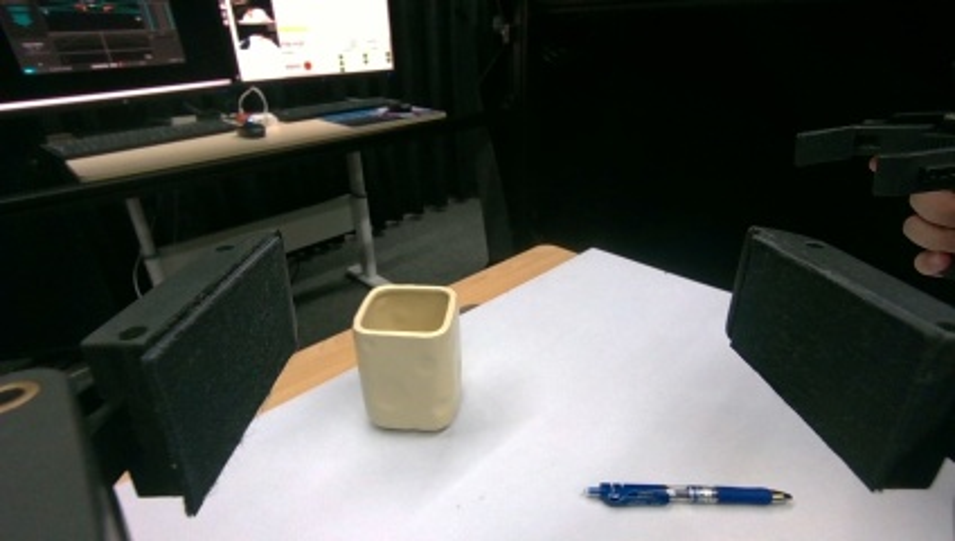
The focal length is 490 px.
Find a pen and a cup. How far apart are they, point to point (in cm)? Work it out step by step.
Pen: pixel (685, 494), depth: about 36.3 cm
Cup: pixel (408, 359), depth: about 39.3 cm
Gap across the image: about 23.1 cm
Depth gap = 39.3 - 36.3 = 3.0 cm
Distance = sqrt(gap across the image^2 + depth gap^2) = sqrt(23.1^2 + 3.0^2) = 23.3 cm
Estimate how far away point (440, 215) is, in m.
2.845
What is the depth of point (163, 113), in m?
1.514
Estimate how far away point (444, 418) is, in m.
0.424
